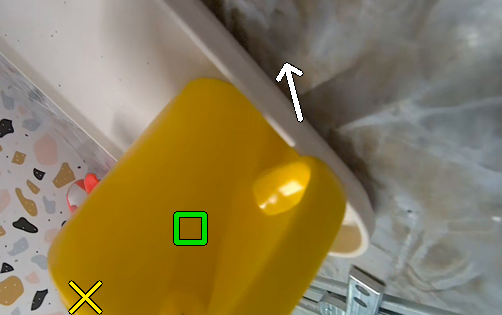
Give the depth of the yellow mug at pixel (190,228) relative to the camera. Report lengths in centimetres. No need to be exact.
around 11 centimeters

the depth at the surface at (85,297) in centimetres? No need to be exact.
around 9 centimeters

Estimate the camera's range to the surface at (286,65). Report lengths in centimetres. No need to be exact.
around 12 centimeters

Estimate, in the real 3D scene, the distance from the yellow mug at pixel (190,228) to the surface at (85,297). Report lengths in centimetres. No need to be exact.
around 4 centimeters

